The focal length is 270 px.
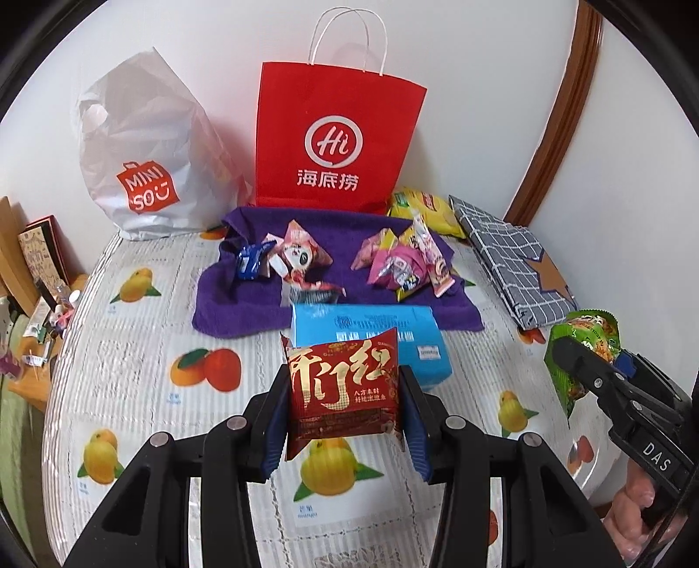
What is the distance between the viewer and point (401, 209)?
0.466 metres

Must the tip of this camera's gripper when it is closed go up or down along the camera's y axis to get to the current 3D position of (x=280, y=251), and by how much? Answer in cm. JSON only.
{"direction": "up", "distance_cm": 9.9}

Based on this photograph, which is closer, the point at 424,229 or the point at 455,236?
the point at 424,229

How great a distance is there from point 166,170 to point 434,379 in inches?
16.62

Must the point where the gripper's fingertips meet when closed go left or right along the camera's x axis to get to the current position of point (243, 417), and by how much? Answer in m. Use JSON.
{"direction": "left", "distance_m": 0.033}

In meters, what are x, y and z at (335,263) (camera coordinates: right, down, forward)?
(-0.014, -0.059, 0.391)

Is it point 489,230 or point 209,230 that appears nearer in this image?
point 209,230

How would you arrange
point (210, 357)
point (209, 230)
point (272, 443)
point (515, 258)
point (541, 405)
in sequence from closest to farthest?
point (272, 443)
point (210, 357)
point (541, 405)
point (209, 230)
point (515, 258)

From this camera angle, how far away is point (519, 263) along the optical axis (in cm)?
49.6

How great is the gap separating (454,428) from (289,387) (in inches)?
2.49

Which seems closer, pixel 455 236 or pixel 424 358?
pixel 424 358

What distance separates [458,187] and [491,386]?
0.482 meters

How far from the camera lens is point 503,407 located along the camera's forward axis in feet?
0.946

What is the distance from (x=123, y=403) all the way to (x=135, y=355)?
0.202ft

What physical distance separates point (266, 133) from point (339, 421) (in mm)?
373

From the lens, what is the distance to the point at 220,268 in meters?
0.298

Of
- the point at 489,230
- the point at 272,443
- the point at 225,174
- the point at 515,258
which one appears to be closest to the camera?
the point at 272,443

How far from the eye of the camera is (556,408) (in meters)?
0.293

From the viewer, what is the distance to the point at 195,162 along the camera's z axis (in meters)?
0.288

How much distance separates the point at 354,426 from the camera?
0.097 m

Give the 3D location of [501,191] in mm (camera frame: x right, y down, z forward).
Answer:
(428, -306, 597)

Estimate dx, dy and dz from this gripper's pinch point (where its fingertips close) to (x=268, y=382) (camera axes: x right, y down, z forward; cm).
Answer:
(-7.9, 4.7, 13.2)

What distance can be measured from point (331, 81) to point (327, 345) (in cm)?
34.5

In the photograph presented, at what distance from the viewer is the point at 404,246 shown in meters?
0.347

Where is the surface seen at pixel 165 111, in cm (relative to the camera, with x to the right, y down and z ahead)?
(-22.0, -23.6, 20.9)

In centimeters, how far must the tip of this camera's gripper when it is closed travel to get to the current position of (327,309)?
13.7

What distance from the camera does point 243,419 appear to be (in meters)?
0.078
